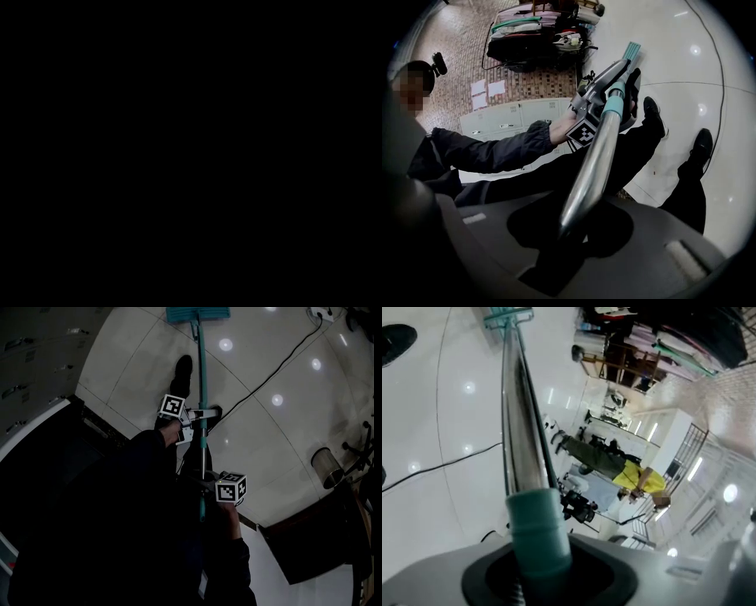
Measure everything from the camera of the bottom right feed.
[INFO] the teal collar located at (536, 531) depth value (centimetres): 6
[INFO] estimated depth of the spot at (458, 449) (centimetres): 41
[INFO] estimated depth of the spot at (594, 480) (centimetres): 369
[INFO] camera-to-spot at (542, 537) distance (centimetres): 6
